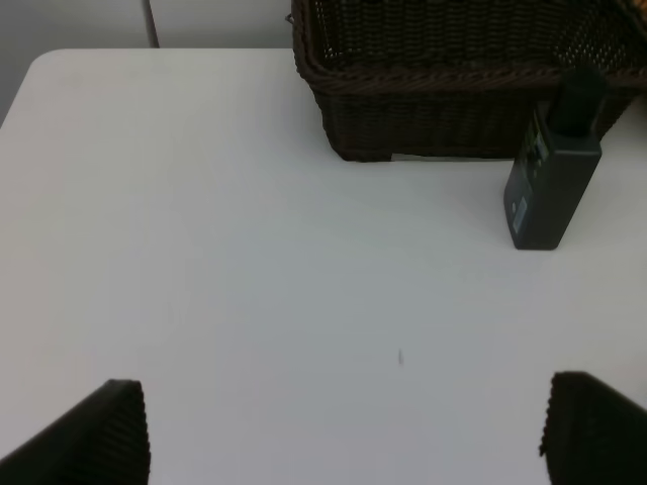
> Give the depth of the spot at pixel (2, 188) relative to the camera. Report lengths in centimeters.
50.7 centimeters
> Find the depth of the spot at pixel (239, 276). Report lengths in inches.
18.0 inches
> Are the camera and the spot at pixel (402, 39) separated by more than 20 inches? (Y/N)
Y
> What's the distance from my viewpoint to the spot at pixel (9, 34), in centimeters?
66.9 centimeters
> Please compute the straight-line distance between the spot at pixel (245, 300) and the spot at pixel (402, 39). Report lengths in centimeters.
32.9 centimeters
